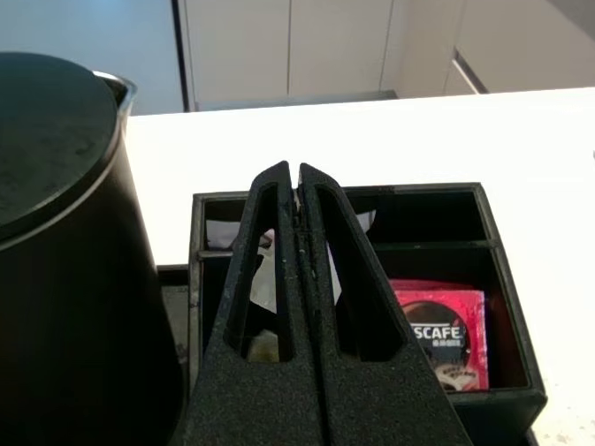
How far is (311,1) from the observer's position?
1605 mm

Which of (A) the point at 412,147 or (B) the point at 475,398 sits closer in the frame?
(B) the point at 475,398

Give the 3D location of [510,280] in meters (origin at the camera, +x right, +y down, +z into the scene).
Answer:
(0.109, 0.030, 0.309)

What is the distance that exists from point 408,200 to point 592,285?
0.533ft

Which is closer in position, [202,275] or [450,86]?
[202,275]

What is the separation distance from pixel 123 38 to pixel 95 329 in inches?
58.25

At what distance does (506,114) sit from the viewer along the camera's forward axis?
0.543m

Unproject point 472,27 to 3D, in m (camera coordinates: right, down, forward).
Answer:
(0.395, -0.446, 1.349)

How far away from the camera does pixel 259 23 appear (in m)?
1.632

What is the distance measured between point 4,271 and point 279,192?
104mm

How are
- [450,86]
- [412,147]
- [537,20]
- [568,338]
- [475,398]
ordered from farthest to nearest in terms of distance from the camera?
1. [450,86]
2. [537,20]
3. [412,147]
4. [568,338]
5. [475,398]

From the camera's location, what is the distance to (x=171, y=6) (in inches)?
58.91

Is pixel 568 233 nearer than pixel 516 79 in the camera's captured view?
Yes

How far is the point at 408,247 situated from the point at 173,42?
140.9cm

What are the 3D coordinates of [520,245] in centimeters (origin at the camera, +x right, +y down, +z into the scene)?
(15.8, 1.6, 42.9)

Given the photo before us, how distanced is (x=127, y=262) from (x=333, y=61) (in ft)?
5.325

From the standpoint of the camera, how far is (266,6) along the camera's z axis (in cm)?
159.9

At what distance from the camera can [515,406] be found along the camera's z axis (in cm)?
27.7

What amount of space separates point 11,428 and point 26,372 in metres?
0.036

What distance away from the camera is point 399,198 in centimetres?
33.0

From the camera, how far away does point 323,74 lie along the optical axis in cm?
178.7

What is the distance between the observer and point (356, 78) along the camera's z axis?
1.816 metres

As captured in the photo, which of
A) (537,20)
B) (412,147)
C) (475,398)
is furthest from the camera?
(537,20)
